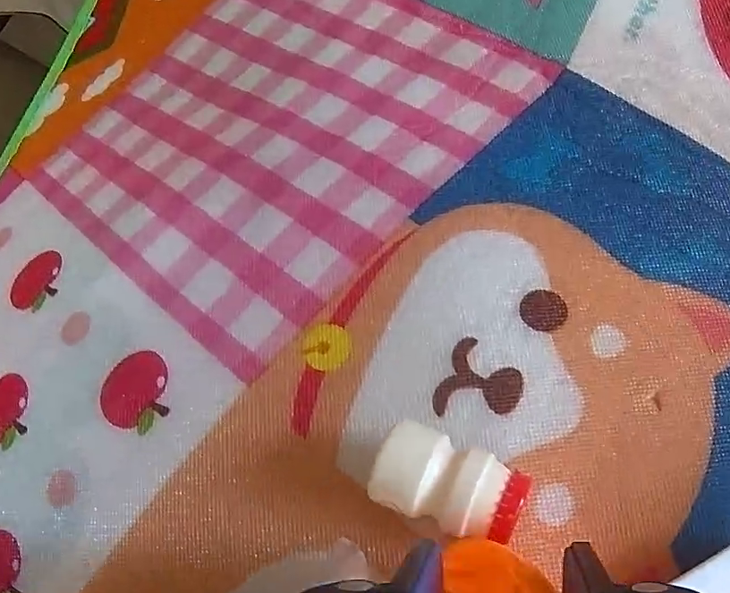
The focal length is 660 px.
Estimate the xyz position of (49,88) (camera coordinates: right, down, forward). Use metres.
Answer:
(-0.195, -0.129, 0.360)

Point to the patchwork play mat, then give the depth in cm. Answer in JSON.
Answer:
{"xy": [330, 90], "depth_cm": 29.9}

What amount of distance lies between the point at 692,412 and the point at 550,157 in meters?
0.117

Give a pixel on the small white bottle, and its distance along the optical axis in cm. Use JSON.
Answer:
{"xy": [442, 479], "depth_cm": 17.7}

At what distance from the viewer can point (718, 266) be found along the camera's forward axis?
0.727ft

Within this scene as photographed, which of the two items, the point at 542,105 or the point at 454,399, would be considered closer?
the point at 454,399

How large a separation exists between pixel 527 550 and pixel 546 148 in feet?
0.522

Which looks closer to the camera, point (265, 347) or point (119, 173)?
point (265, 347)

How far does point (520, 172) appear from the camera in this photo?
25.6 cm

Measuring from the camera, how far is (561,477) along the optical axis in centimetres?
19.4

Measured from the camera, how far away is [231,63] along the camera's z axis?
328 millimetres

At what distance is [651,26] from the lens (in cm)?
24.6

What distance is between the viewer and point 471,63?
29.0 centimetres

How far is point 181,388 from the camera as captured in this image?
0.766ft

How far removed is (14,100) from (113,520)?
1.141m

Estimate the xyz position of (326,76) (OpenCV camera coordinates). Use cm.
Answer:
(-2.1, -10.4, 30.5)

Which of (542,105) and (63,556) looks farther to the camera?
(542,105)

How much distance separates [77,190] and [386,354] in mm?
184

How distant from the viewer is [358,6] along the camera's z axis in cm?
32.3
